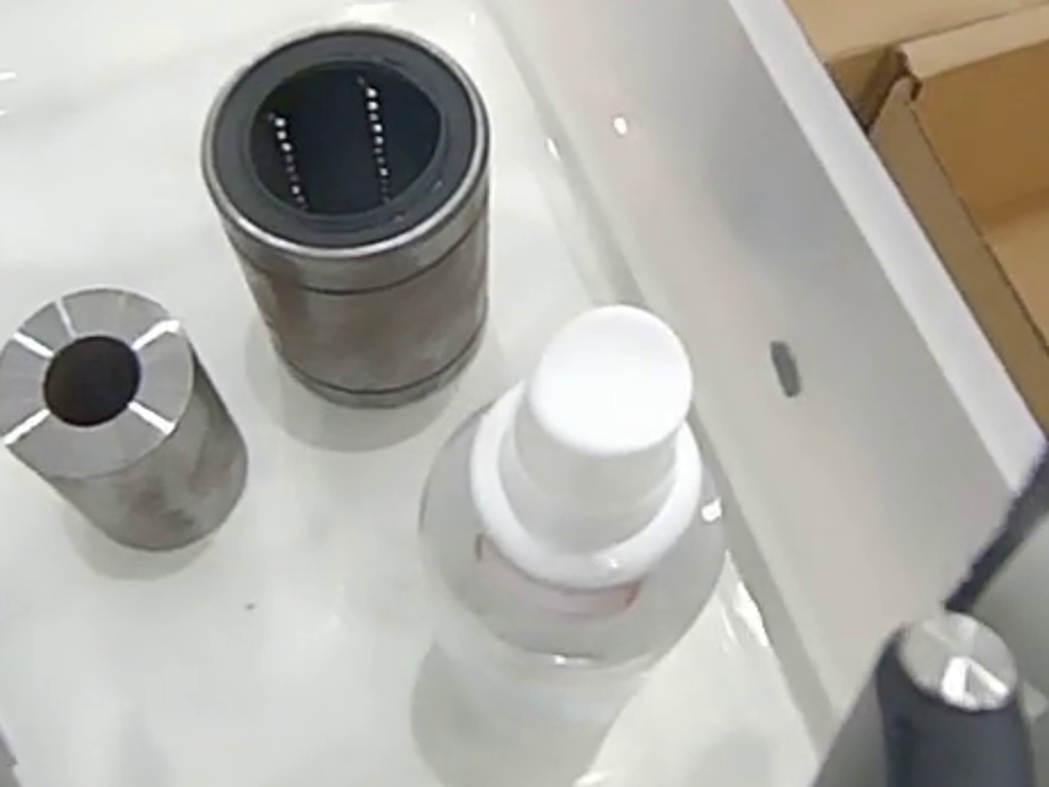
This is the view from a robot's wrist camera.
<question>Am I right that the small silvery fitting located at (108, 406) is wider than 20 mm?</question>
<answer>yes</answer>
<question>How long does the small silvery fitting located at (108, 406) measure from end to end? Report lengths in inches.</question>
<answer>Around 2.2 in long.</answer>
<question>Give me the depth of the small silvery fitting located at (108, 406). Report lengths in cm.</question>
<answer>It's roughly 21.4 cm from the lens.</answer>
